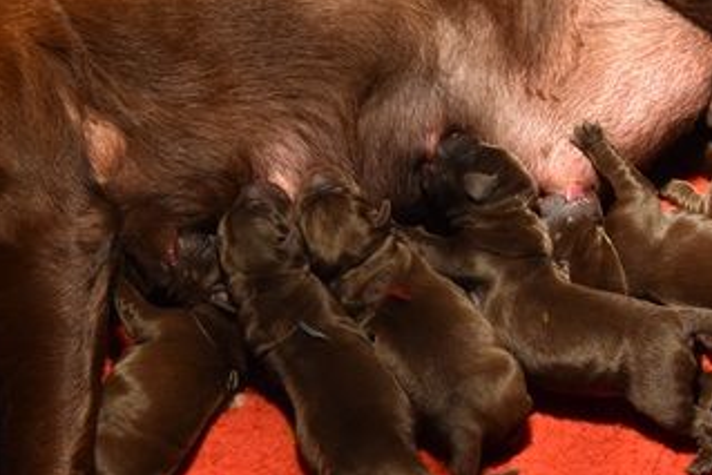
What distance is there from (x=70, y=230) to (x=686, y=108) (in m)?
1.18

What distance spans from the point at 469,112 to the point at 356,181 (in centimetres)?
25

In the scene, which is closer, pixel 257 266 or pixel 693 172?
pixel 257 266

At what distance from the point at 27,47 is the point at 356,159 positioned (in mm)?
622

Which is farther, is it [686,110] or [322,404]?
[686,110]

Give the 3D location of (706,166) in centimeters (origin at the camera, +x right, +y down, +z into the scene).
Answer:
(69, -14, 303)

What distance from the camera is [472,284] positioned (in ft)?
8.59

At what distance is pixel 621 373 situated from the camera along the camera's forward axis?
2443 millimetres

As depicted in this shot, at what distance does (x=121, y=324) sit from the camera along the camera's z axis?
2.67 meters

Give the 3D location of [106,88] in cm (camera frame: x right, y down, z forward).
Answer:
(-43, -26, 260)

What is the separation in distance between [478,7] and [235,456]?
91cm

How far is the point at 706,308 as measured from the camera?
2.51m

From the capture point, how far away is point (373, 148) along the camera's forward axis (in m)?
2.75

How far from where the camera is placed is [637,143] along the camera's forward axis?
2.87 m

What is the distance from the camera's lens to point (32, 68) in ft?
8.18

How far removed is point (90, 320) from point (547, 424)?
817 mm

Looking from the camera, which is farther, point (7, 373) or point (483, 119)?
point (483, 119)

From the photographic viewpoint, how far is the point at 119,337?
2.81 meters

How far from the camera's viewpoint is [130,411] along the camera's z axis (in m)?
2.45

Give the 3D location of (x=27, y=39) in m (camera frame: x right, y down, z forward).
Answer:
(-0.55, -0.33, 2.51)

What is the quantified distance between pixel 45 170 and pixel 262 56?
45 centimetres
